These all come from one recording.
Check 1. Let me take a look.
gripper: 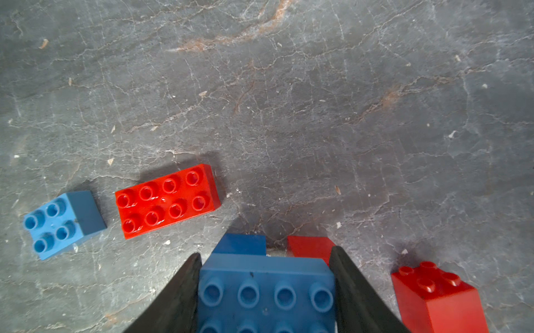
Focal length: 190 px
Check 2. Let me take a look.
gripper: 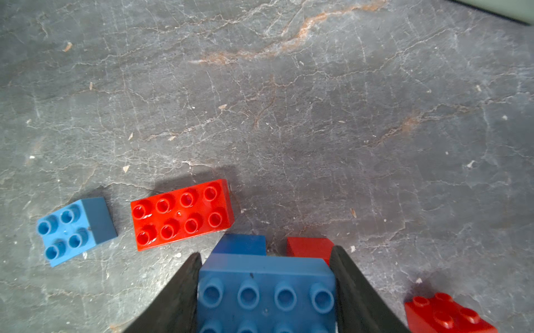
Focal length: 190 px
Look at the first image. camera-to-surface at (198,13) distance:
15.8 centimeters
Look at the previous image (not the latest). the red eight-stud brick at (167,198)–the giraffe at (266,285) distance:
8.6 centimeters
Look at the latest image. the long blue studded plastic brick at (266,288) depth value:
8.0 centimeters
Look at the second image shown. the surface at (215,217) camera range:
12.5 centimeters
